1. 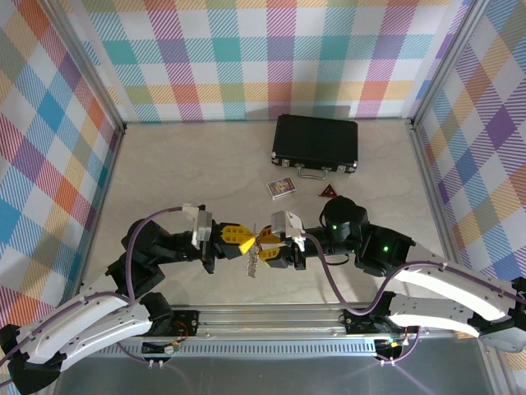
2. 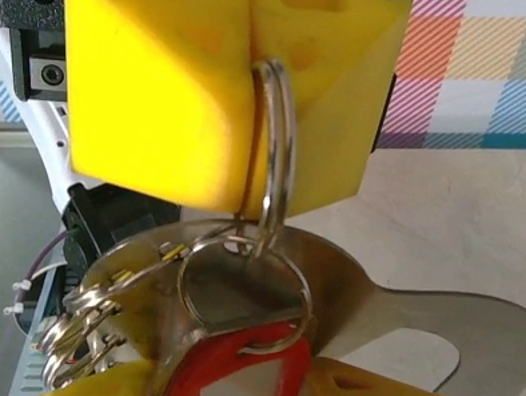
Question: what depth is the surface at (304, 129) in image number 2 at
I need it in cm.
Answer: 6.0

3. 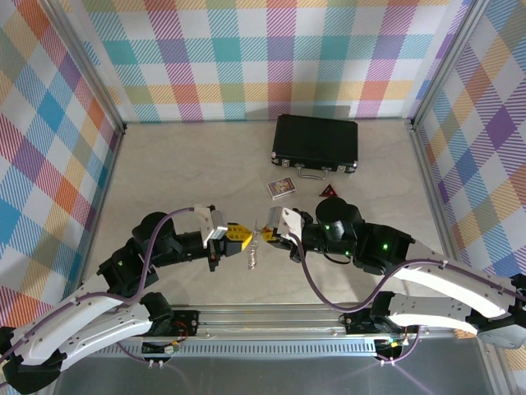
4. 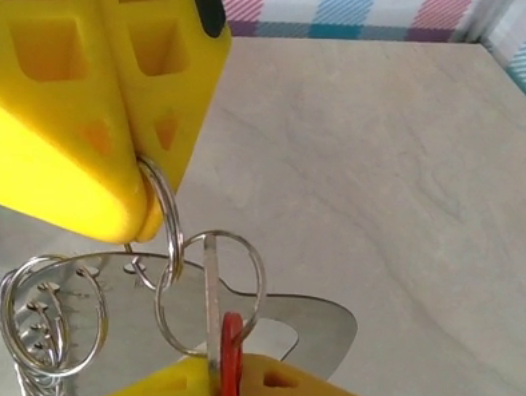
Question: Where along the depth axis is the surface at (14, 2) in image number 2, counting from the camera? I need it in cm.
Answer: 11.9

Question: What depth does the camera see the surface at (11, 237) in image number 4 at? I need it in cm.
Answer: 42.8

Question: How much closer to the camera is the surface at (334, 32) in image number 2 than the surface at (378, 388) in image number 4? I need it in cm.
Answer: 36.4

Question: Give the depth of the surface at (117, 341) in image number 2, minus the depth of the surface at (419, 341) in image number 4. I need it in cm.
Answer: -37.5

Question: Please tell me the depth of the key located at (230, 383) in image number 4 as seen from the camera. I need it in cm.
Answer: 7.7

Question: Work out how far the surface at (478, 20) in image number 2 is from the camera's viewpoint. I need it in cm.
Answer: 67.9

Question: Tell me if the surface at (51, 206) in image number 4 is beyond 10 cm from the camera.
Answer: no

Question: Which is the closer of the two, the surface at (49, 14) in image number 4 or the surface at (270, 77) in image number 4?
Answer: surface at (49, 14) in image number 4

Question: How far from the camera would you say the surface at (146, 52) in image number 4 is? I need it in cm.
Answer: 9.2

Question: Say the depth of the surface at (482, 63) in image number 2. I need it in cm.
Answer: 72.0

